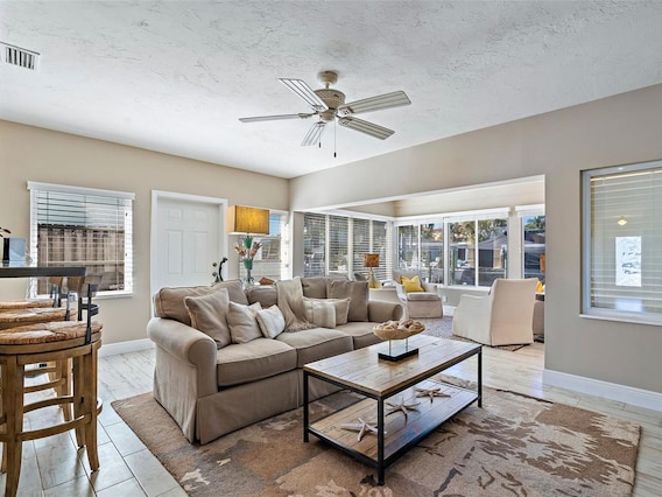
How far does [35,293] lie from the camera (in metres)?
4.02

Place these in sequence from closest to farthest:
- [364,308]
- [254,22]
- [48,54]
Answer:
1. [254,22]
2. [48,54]
3. [364,308]

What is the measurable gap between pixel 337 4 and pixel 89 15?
1458 millimetres

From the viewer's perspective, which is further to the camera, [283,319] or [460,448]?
[283,319]

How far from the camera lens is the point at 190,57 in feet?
8.45

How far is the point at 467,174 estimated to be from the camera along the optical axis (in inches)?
157

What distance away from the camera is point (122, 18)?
2.17m

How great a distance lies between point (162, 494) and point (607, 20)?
3.65m

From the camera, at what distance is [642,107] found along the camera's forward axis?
2.84m

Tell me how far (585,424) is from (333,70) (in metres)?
3.19

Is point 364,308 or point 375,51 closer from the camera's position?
point 375,51

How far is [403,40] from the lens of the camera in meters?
2.30

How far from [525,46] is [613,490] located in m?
2.67

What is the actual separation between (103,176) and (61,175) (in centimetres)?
40

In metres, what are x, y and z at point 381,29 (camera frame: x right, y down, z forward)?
(0.32, -1.36, 2.20)

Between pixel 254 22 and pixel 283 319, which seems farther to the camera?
pixel 283 319

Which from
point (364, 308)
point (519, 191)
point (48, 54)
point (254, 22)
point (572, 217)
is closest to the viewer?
point (254, 22)

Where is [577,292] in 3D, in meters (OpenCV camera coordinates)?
(2.26, 0.40, 3.16)

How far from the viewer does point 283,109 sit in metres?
3.42

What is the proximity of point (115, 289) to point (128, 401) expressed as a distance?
2.01 metres

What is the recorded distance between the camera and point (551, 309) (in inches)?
131

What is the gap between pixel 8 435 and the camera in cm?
182

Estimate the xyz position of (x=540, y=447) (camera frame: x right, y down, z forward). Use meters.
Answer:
(1.33, 1.26, 2.20)
